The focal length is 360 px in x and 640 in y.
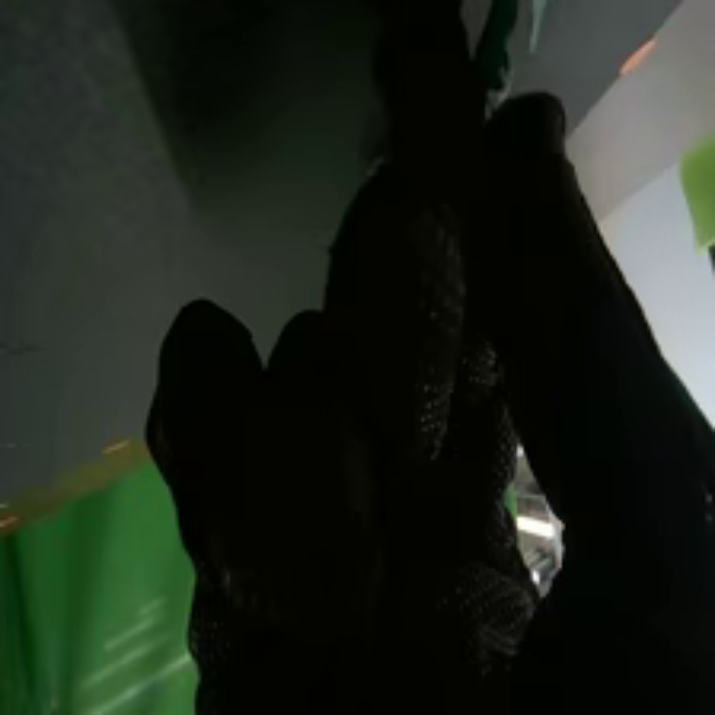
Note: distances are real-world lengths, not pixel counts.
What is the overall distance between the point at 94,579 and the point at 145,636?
0.192 m

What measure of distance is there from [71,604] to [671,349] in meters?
2.721

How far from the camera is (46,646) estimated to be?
111.0cm

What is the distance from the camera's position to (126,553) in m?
1.179

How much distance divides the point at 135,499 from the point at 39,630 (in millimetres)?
330

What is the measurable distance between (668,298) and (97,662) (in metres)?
2.695

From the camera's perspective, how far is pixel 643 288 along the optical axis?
192.5 cm

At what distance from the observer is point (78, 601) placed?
3.739ft

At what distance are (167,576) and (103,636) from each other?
20.7 centimetres

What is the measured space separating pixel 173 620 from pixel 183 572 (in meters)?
0.090

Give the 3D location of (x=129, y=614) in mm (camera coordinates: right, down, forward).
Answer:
(-756, 477, 1166)

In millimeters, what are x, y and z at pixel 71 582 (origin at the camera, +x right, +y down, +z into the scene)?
(-923, 410, 1141)

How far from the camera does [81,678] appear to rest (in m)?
1.122

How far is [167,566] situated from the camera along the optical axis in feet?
3.941

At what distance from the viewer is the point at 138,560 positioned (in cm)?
118.4

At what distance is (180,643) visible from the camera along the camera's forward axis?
119.1cm

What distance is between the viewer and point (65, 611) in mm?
1130

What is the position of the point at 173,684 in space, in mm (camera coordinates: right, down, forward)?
(-615, 611, 1176)
